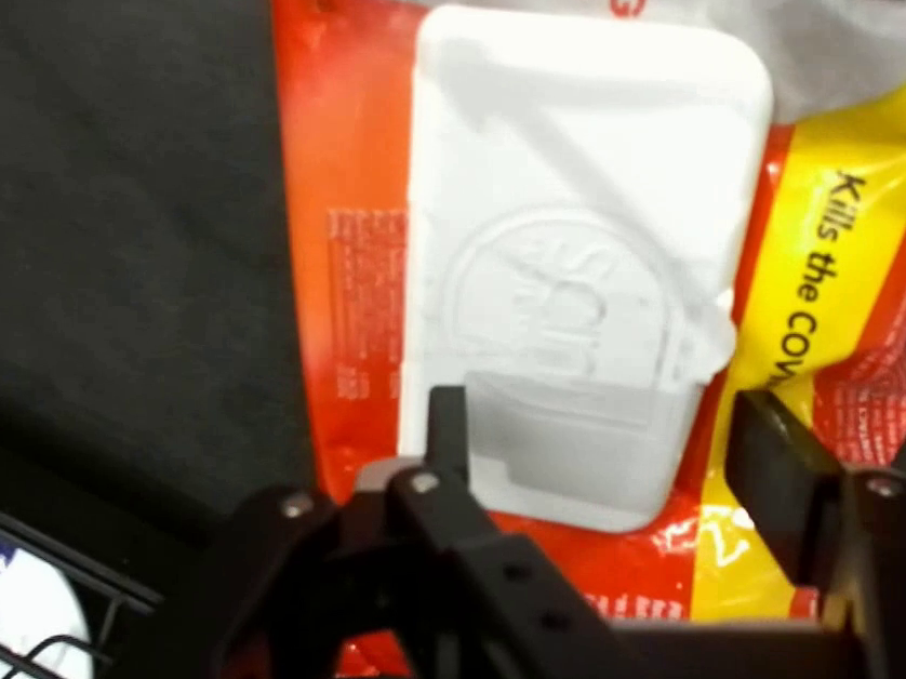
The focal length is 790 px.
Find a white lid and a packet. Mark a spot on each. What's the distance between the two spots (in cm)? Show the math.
White lid: pixel (590, 123), depth: about 15.0 cm
Packet: pixel (888, 37), depth: about 13.4 cm
Difference across the image: about 4.8 cm
Depth difference = 15.0 - 13.4 = 1.6 cm
Total distance = sqrt(difference across the image^2 + depth difference^2) = sqrt(4.8^2 + 1.6^2) = 5.1 cm
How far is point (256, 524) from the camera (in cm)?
10.9
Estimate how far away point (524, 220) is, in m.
0.158
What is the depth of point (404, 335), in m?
0.179
